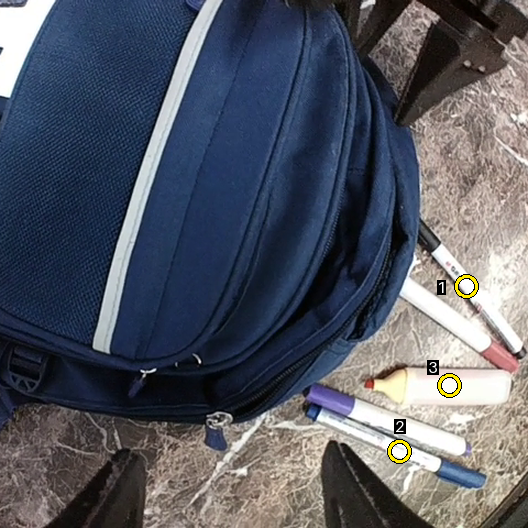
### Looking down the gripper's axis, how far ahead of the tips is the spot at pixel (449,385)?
Close to 0.090 m.

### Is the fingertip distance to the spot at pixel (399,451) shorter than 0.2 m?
yes

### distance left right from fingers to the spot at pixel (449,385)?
Close to 0.137 m to the right.

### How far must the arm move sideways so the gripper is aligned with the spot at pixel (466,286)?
Looks like 0.152 m to the right.

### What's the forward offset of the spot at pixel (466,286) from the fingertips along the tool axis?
About 0.123 m, forward only.

